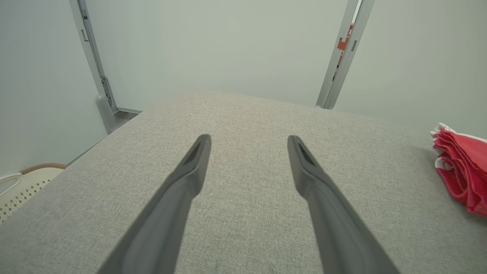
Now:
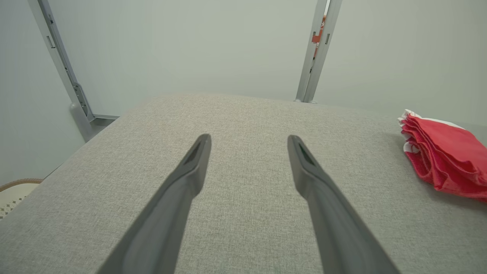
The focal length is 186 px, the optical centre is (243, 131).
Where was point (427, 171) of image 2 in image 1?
[461, 190]
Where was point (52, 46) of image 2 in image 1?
[85, 39]
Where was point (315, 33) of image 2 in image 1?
[342, 39]
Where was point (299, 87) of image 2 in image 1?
[320, 94]
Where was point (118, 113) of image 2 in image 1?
[142, 107]
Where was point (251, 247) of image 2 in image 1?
[272, 253]
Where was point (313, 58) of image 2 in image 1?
[337, 66]
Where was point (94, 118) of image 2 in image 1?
[117, 110]
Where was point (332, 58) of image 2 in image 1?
[358, 65]
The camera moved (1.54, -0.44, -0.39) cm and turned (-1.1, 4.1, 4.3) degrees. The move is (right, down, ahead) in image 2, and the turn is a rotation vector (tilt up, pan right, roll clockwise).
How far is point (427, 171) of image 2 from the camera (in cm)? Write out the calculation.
Match in image 1: (461, 190)
Lens distortion: too large to triangulate
Depth by eye ≈ 25.4 cm
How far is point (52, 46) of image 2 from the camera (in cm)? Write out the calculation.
Match in image 1: (85, 39)
Lens distortion: too large to triangulate
Depth by eye ≈ 53.1 cm
